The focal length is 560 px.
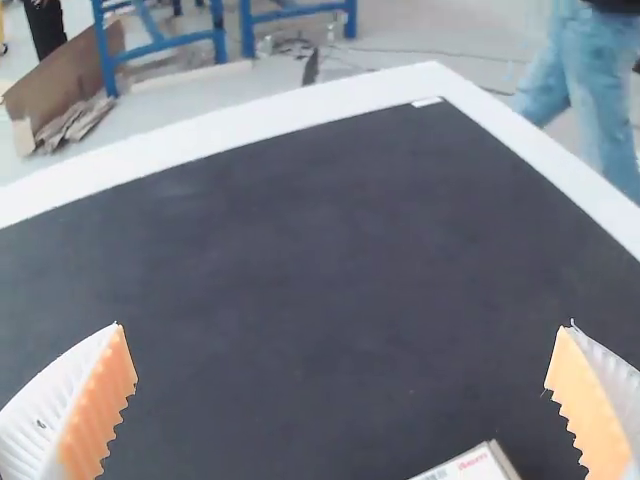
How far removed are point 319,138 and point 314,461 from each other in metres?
0.592

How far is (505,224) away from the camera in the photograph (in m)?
0.765

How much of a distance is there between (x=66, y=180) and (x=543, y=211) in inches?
31.48

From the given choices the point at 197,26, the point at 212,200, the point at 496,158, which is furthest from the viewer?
the point at 197,26

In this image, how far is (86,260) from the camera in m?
0.700

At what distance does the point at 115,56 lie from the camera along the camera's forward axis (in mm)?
2877

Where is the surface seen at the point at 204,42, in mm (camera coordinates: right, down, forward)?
(-996, -1472, 3557)

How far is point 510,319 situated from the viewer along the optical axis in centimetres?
63.0

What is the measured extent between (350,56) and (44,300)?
10.125 ft

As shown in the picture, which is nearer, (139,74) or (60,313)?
(60,313)

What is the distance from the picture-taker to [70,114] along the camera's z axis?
9.058 feet

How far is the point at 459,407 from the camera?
21.23 inches

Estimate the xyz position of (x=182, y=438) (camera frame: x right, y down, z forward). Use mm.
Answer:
(-163, 190, 505)

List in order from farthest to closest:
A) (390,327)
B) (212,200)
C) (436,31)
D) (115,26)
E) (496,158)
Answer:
(436,31) > (115,26) > (496,158) > (212,200) > (390,327)

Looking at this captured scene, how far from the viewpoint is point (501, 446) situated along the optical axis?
500 mm

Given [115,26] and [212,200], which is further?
[115,26]

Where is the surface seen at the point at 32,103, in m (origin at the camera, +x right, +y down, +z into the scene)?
(-1.708, -0.801, 2.449)

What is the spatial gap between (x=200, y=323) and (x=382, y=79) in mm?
735

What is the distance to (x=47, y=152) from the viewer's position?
102.73 inches

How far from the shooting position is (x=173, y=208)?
785 mm

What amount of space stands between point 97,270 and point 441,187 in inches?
20.50

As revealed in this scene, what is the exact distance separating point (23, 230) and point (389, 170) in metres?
0.608

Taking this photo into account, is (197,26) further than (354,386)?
Yes
